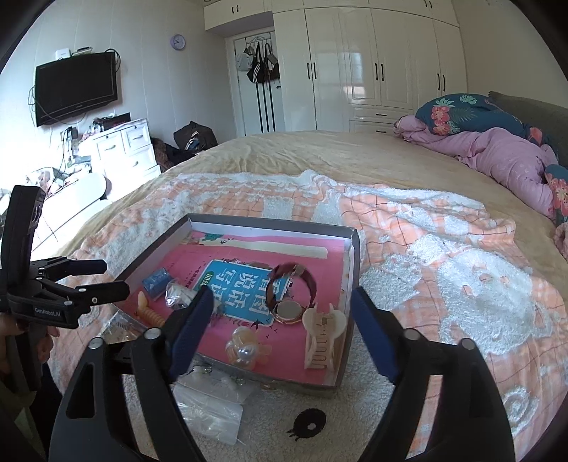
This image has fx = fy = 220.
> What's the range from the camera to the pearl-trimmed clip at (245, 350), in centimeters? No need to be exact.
16 centimeters
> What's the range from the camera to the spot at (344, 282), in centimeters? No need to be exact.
27 centimeters
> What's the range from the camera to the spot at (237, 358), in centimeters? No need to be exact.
17 centimeters
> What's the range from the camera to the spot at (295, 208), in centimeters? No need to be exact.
45 centimeters
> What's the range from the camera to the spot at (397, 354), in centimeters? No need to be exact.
6 centimeters
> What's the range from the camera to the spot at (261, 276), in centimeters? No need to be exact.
28 centimeters
